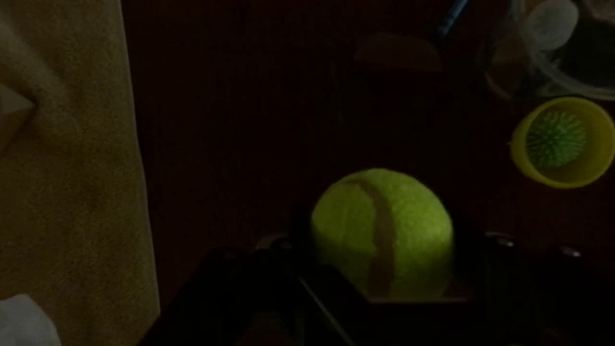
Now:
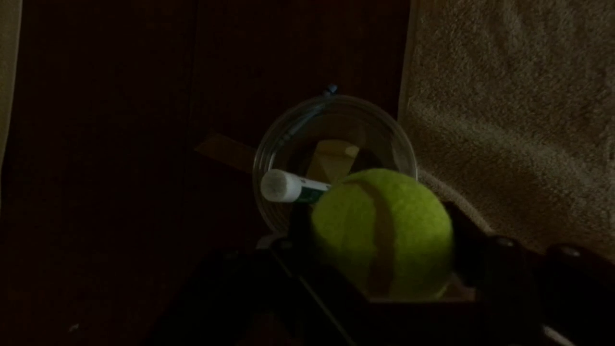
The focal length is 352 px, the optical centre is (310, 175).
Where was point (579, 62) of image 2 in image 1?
out of view
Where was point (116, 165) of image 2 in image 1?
[258, 102]
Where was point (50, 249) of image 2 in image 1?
[209, 210]
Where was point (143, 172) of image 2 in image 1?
[290, 103]
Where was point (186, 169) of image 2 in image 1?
[338, 88]
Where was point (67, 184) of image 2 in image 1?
[209, 136]
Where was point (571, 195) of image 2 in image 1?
out of view
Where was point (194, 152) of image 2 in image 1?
[343, 66]
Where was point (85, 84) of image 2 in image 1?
[200, 21]
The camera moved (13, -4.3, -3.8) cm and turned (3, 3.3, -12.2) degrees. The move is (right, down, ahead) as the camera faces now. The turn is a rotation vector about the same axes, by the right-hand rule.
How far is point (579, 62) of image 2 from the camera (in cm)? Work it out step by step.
Match in image 1: out of view, so can't triangulate
Estimated depth ≈ 29.5 cm
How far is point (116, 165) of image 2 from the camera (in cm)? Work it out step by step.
Match in image 1: (258, 102)
Lens distortion: small
With the camera's turn undone = (258, 102) rotated by (-3, -3.3, 12.2) degrees = (253, 109)
Disparity in x = 253 - 116 = 137 px
Pixels from centre = 253 - 310 = -57 px
Depth = (focal length · move right - pixels from centre · move ahead) / disparity = (352 · 13 - (-57) · (-3.8)) / 137 = (4576 - 216.6) / 137 = 4359.4 / 137 = 31.8 cm
